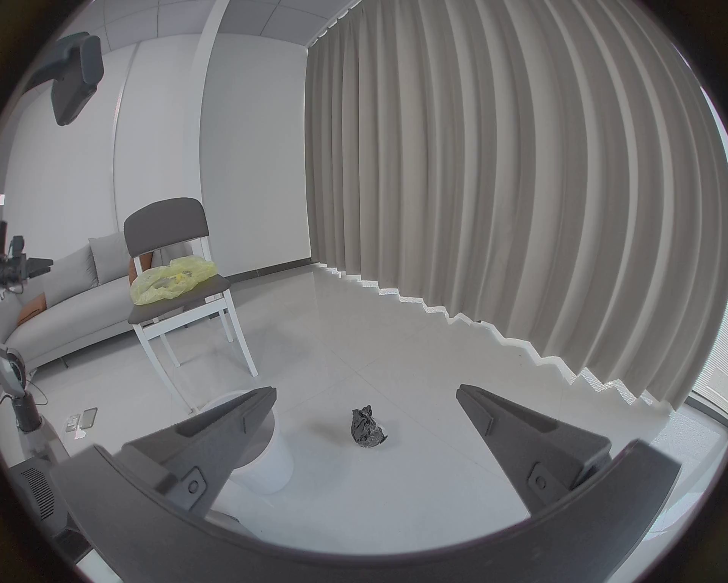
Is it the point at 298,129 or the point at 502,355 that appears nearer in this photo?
the point at 502,355

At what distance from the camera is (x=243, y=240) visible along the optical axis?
186.6cm

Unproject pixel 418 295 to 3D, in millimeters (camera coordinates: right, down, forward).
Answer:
(400, 21, 1423)

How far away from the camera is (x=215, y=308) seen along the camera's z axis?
1.978 ft

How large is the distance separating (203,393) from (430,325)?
1233mm

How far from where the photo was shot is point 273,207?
195.7 centimetres

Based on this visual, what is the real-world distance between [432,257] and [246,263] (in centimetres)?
188.7

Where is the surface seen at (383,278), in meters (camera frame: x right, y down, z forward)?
(0.155, -0.114, 1.575)

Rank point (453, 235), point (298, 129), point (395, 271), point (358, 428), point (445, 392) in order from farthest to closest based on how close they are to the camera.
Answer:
point (298, 129), point (395, 271), point (453, 235), point (445, 392), point (358, 428)

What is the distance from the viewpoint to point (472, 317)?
3.653 feet

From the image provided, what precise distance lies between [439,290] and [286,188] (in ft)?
6.366

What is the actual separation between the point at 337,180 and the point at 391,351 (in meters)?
1.557

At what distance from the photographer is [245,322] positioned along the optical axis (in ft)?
3.937

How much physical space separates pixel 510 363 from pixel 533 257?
1.692 ft

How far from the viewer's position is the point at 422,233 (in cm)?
125.4

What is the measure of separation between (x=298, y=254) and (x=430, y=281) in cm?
169.5

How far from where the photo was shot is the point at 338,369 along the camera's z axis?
83.6cm

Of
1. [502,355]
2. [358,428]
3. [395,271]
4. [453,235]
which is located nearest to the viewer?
[358,428]

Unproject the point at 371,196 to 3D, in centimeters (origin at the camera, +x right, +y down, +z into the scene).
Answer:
(5.4, -76.6, 148.2)

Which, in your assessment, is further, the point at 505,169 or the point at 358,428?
the point at 505,169

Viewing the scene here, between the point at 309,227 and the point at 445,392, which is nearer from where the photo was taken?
the point at 445,392

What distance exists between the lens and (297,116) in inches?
68.06

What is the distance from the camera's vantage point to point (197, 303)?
0.552 meters
